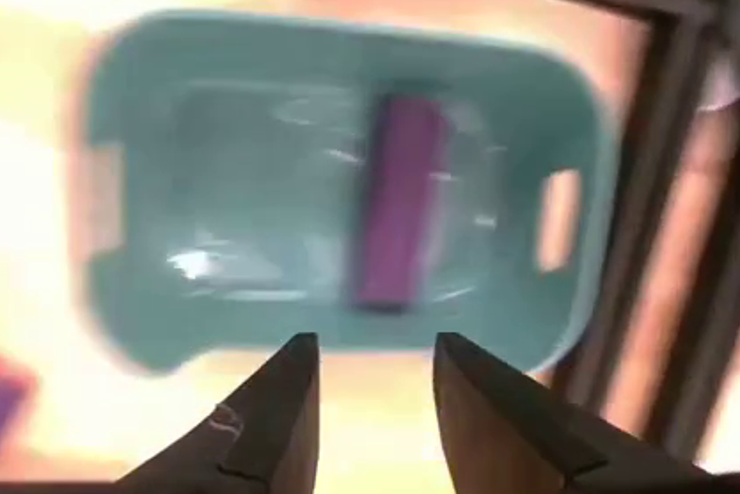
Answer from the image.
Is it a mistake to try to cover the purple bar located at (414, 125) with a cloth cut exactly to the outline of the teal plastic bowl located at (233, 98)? no
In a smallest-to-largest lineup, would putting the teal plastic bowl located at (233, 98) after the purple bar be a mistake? no
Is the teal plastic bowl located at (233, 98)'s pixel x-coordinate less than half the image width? yes
